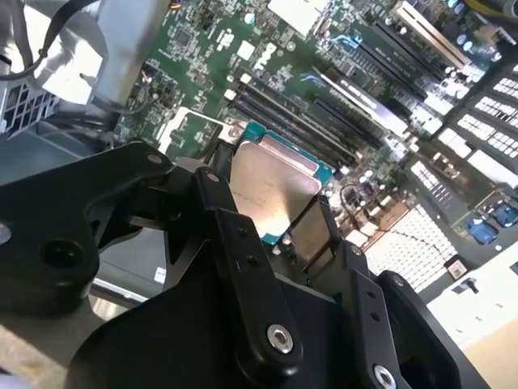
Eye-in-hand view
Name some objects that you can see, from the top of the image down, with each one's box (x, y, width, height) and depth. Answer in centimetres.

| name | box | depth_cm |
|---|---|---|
| black cable | [0, 0, 99, 81] | 21.4 |
| green motherboard | [115, 0, 368, 164] | 29.7 |
| black cable | [7, 0, 26, 68] | 18.4 |
| black RAM slot | [372, 22, 73, 60] | 28.1 |
| black RAM slot | [359, 44, 68, 57] | 29.5 |
| black RAM slot | [240, 83, 114, 74] | 33.5 |
| black cable | [92, 87, 66, 29] | 34.0 |
| black RAM slot | [236, 90, 114, 69] | 32.1 |
| black RAM slot | [313, 97, 70, 52] | 31.9 |
| black RAM slot | [230, 99, 111, 69] | 32.6 |
| black cable | [45, 111, 63, 16] | 34.5 |
| black cable | [45, 115, 62, 15] | 34.3 |

